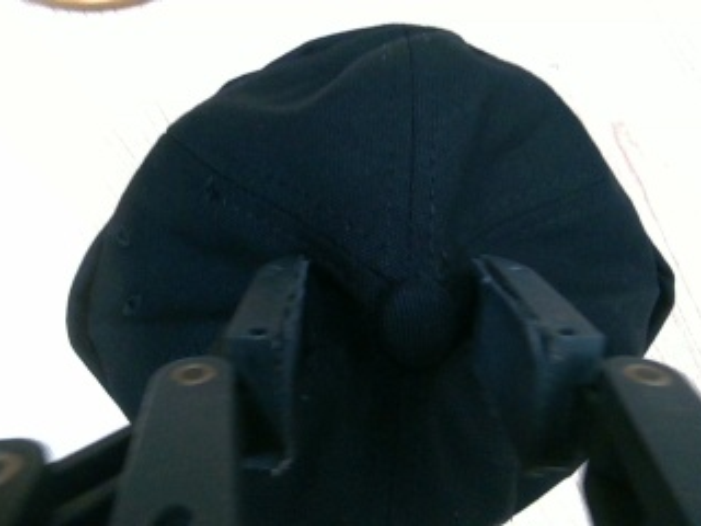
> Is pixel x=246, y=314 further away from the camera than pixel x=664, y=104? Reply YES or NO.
NO
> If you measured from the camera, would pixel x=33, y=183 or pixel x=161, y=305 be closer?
Pixel x=161, y=305
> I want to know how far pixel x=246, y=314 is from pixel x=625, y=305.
~3.7 inches
